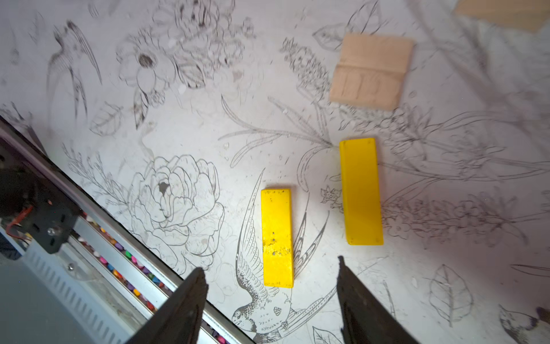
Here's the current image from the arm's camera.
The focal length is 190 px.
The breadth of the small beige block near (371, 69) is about six centimetres.
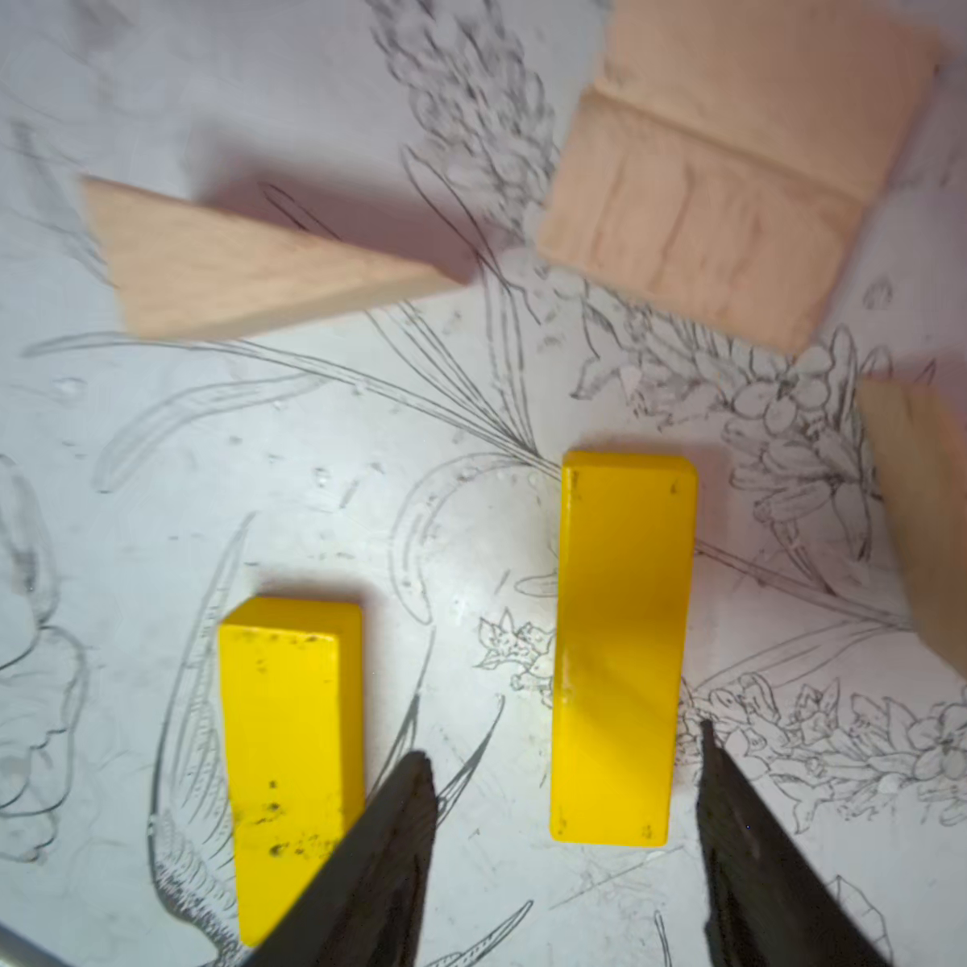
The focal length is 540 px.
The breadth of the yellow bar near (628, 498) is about three centimetres.
